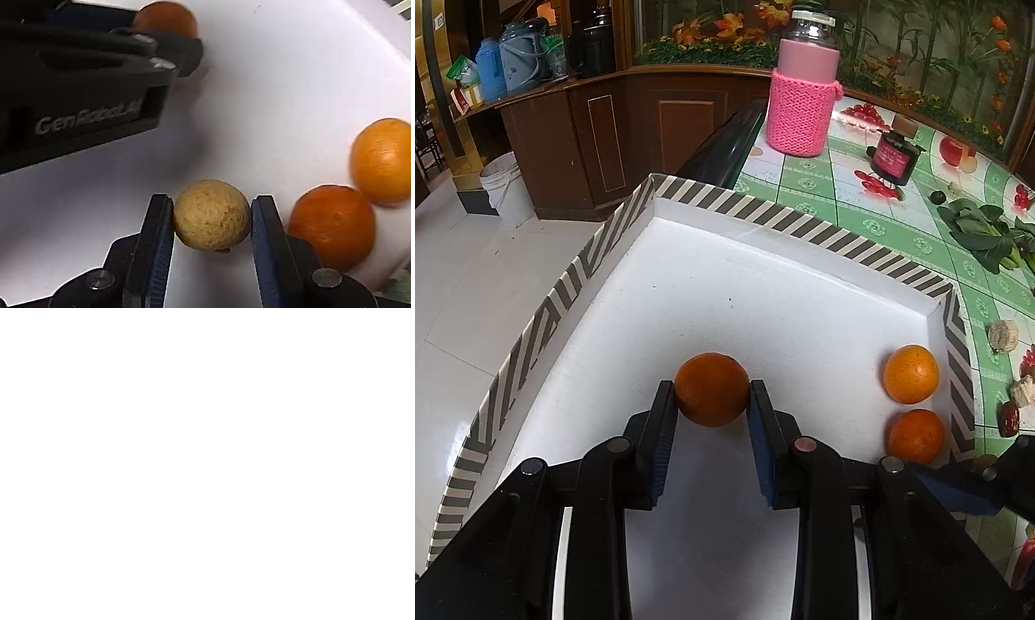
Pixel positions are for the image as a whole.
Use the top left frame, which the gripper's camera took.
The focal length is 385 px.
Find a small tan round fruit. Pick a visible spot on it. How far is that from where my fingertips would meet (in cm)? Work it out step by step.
Where the fingertips would meet: at (212, 214), depth ≈ 12.9 cm
Small tan round fruit: at (212, 215), depth ≈ 10.7 cm
Forward = object depth − fingertip depth = 10.7 − 12.9 = -2.2 cm
Right of the fingertips ≈ 0.0 cm
Down from the fingertips ≈ -0.6 cm
Total distance = √(forward² + right² + down²) = √((-2.2)² + 0.0² + (-0.6)²) = 2.3 cm
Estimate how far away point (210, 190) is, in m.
0.11
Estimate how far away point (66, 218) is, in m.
0.15
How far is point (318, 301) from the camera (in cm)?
7.1
